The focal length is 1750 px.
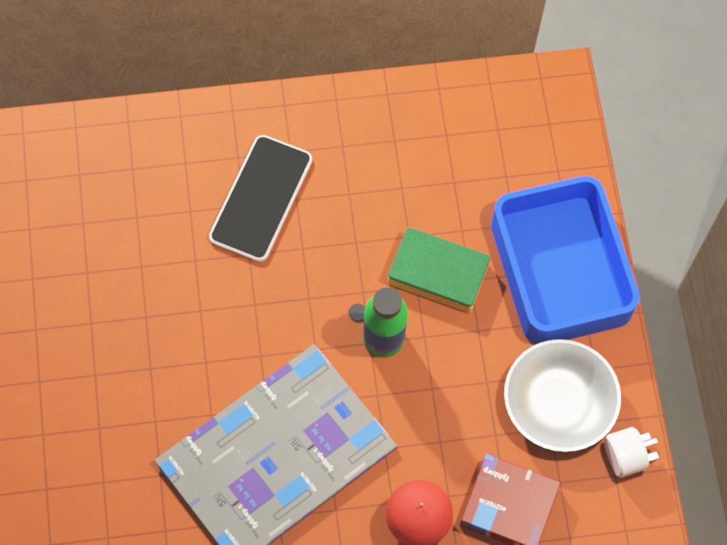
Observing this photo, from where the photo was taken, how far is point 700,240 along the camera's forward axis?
9.664 feet

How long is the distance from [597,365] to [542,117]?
310 mm

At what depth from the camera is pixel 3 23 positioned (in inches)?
86.73

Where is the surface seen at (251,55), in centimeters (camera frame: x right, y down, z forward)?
(-15.1, -29.3, 236.3)

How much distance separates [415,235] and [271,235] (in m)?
0.160

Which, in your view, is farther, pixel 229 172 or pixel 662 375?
pixel 662 375

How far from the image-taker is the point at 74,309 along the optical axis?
6.252 feet

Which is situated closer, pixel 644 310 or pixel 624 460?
pixel 624 460

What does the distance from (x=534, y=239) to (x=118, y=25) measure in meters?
0.650

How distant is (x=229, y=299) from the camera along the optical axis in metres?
1.914

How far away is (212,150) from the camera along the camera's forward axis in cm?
198.0

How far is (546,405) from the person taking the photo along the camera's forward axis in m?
1.873

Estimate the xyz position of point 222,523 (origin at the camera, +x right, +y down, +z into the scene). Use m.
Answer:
(-0.146, 0.260, 1.812)

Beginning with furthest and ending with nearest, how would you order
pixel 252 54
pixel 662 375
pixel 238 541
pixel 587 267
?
pixel 662 375 → pixel 252 54 → pixel 587 267 → pixel 238 541

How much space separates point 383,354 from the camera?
1.883m

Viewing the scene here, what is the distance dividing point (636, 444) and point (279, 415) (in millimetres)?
377

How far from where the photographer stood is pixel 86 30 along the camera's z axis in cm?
224.6
